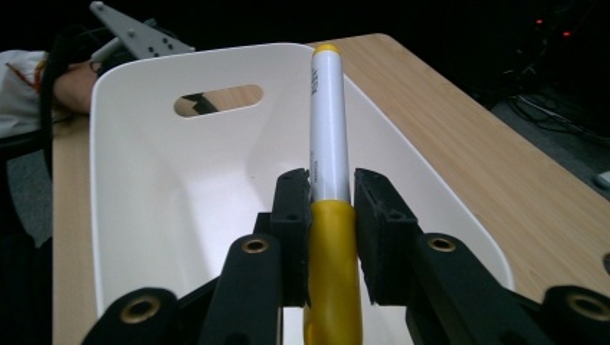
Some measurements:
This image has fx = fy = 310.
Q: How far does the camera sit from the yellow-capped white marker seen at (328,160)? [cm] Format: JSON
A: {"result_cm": 10.4}
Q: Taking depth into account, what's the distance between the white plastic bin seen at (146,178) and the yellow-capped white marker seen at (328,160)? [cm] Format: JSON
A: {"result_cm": 23.1}
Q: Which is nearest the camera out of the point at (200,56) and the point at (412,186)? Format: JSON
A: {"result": "point at (412,186)"}
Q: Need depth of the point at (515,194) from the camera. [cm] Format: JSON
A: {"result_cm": 38.4}
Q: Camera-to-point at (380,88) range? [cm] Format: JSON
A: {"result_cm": 51.0}
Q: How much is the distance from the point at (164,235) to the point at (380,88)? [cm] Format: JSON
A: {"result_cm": 39.0}
